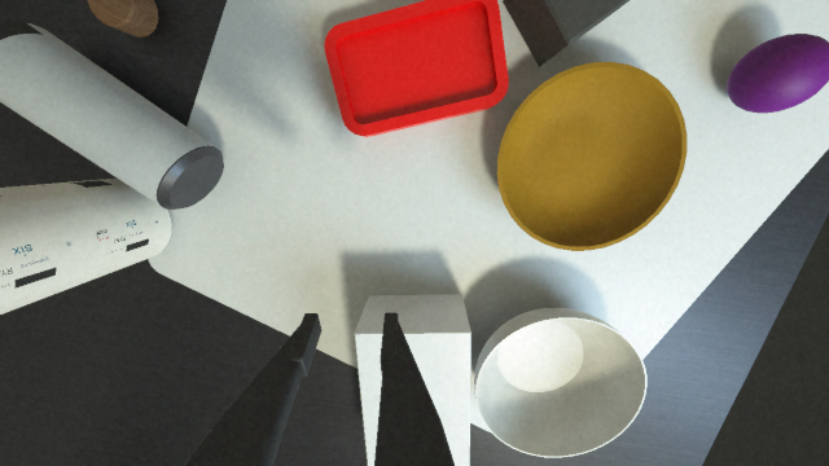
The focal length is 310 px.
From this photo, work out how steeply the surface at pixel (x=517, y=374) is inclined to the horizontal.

0 degrees

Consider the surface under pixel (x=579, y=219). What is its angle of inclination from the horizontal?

34 degrees

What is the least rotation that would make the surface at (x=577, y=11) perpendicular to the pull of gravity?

0 degrees

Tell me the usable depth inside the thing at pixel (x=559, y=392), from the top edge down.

0.040 metres

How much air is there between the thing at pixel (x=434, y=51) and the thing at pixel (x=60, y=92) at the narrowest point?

0.090 metres

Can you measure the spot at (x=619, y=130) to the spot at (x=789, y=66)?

0.081 metres

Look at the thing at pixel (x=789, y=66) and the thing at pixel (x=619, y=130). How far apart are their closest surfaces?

0.037 metres

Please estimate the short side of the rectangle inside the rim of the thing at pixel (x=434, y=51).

0.055 metres

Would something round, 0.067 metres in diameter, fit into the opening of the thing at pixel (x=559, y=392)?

Yep

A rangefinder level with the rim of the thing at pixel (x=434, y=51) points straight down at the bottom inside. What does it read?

0.008 metres

